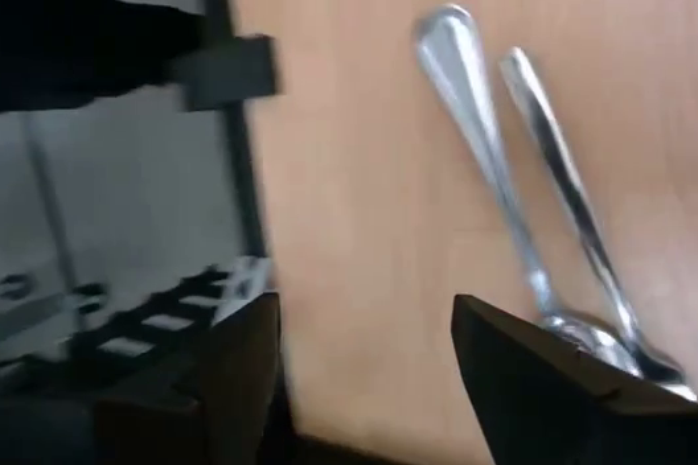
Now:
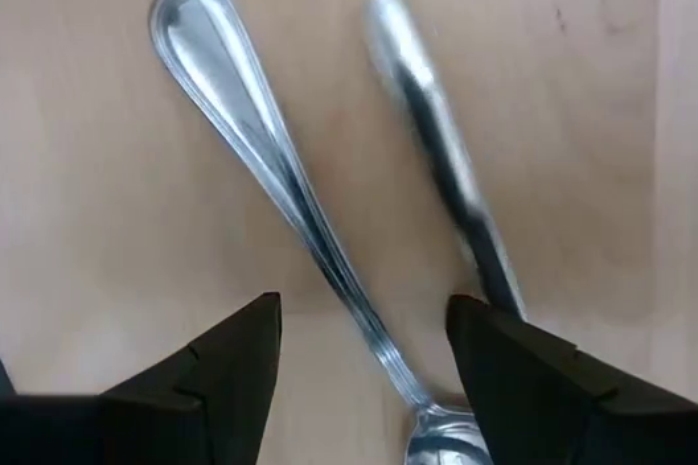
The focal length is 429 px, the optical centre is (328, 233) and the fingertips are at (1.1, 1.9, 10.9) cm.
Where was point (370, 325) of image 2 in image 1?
[523, 246]
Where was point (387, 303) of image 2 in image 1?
[539, 233]
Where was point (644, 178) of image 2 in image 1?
out of view
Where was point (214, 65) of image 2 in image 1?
[450, 62]
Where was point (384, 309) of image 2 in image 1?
[536, 237]
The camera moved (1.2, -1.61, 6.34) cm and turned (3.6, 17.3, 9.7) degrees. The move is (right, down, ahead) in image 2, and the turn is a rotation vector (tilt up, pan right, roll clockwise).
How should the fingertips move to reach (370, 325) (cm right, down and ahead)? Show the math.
Same point in image 1: (523, 246)
Lens distortion: small
With the camera's turn undone = (523, 246) rotated by (-3.6, -17.3, -9.7) degrees = (384, 251)
Parallax in y = 251 - 325 = -74 px
Pixels from centre = 251 - 233 = 18 px
Depth = (focal length * move down - pixels from centre * move ahead) / parallax = (429 * (-1.61) - 18 * 6.34) / (-74) = (-690.69 - 114.12) / (-74) = -804.81 / (-74) = 10.9 cm
Right of the camera = (x - centre x) * depth / focal length = (370 - 328) * 10.9 / 429 = 1.1 cm
Down from the camera = (y - centre y) * depth / focal length = (325 - 233) * 10.9 / 429 = 2.3 cm
Offset = (right, down, depth) - fingertips = (1.1, 2.3, 10.9) - (1.1, 1.9, 10.9) = (0.0, 0.4, 0.0) cm
Is that point where the fingertips would close? yes
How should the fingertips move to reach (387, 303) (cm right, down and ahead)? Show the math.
Same point in image 1: (539, 233)
Lens distortion: small
With the camera's turn undone = (539, 233) rotated by (-3.6, -17.3, -9.7) degrees = (395, 237)
Parallax in y = 237 - 303 = -66 px
Pixels from centre = 237 - 233 = 4 px
Depth = (focal length * move down - pixels from centre * move ahead) / parallax = (429 * (-1.61) - 4 * 6.34) / (-66) = (-690.69 - 25.36) / (-66) = -716.05 / (-66) = 10.8 cm
Right of the camera = (x - centre x) * depth / focal length = (387 - 328) * 10.8 / 429 = 1.5 cm
Down from the camera = (y - centre y) * depth / focal length = (303 - 233) * 10.8 / 429 = 1.8 cm
Offset = (right, down, depth) - fingertips = (1.5, 1.8, 10.8) - (1.1, 1.9, 10.9) = (0.4, -0.1, -0.1) cm
Is that point where the fingertips would close? yes
